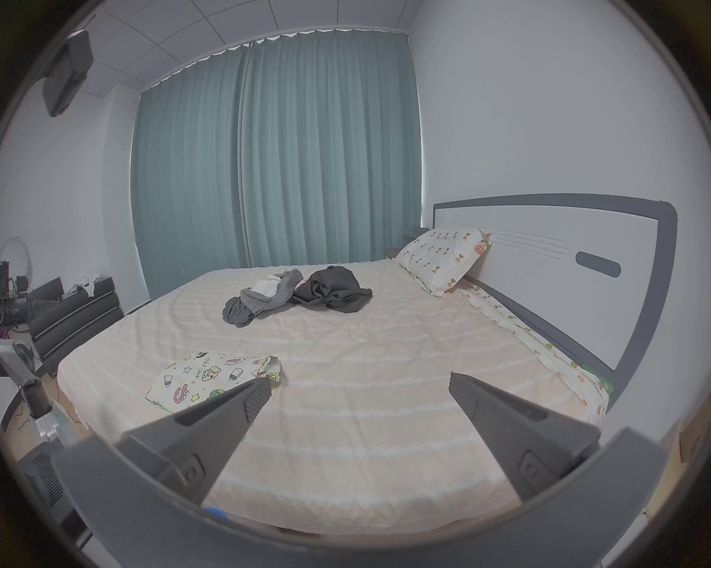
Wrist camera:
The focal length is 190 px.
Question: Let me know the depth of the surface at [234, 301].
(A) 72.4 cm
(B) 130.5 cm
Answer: A

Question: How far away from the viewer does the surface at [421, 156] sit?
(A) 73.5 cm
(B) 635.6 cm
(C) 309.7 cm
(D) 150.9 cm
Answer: D

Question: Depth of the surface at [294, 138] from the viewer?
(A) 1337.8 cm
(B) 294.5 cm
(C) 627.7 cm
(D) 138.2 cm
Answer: D

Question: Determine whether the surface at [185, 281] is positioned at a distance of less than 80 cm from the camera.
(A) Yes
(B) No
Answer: B

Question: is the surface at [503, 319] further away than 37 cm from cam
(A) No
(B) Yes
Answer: B

